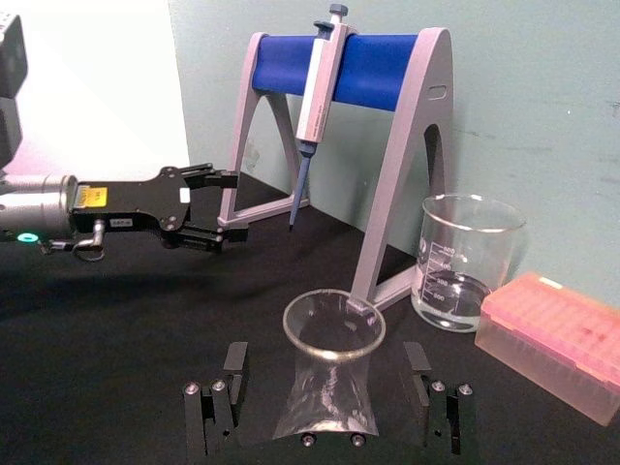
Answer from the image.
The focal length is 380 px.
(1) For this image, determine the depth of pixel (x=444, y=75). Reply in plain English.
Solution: Pixel (x=444, y=75) is at a depth of 336 mm.
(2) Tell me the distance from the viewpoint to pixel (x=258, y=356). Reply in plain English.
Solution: Pixel (x=258, y=356) is at a depth of 347 mm.
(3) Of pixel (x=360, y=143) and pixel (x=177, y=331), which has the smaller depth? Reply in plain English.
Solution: Comparing pixel (x=360, y=143) and pixel (x=177, y=331), the smaller distance from the camera belongs to pixel (x=177, y=331).
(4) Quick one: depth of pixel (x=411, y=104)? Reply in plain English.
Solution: Pixel (x=411, y=104) has a depth from the camera of 331 mm.
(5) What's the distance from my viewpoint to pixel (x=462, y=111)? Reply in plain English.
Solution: From the viewpoint of this photo, pixel (x=462, y=111) is 412 mm away.
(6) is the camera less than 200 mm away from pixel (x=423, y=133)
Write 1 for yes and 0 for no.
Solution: 0
